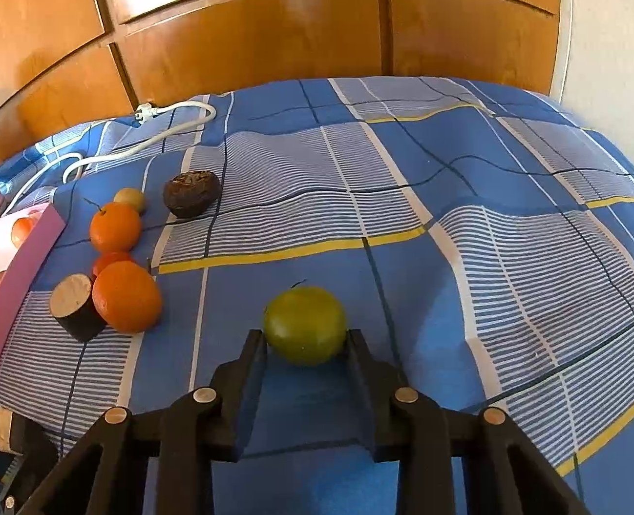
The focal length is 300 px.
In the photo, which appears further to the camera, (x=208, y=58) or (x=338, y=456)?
(x=208, y=58)

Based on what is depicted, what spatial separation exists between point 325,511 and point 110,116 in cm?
53.6

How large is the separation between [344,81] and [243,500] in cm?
42.7

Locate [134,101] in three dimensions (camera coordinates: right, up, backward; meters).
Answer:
(-0.279, 0.242, -0.355)

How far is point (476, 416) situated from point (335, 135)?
0.246 m

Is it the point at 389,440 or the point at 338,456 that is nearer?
the point at 389,440

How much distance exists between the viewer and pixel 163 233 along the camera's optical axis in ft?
0.638

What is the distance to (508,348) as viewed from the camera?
0.375 feet

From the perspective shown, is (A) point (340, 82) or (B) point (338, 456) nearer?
(B) point (338, 456)

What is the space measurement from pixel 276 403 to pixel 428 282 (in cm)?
8.9

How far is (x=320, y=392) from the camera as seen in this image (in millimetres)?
113

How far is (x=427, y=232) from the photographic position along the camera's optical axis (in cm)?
16.5

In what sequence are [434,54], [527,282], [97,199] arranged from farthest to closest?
[434,54]
[97,199]
[527,282]

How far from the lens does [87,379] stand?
0.119 m

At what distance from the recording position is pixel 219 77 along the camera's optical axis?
0.361 m

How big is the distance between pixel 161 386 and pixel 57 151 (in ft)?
1.595

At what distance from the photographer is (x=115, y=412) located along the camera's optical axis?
0.062m

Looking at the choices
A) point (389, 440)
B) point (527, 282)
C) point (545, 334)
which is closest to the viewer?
point (389, 440)

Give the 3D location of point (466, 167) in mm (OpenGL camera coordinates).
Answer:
(109, 65, -193)

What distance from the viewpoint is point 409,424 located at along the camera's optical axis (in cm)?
6.9

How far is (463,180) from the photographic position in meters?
0.181

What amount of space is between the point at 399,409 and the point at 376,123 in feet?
0.858

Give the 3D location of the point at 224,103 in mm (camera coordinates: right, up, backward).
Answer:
(-114, 193, -329)
